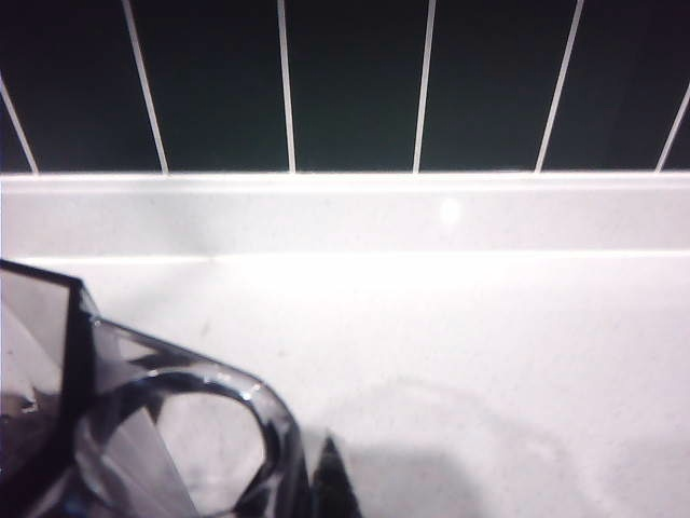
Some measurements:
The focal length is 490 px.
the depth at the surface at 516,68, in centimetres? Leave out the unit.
26.9
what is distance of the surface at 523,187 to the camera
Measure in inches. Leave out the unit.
11.8
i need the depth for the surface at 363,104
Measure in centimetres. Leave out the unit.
27.8
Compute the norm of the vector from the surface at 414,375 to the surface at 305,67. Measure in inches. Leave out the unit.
6.8
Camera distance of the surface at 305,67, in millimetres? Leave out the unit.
264
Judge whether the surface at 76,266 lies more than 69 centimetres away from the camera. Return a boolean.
False
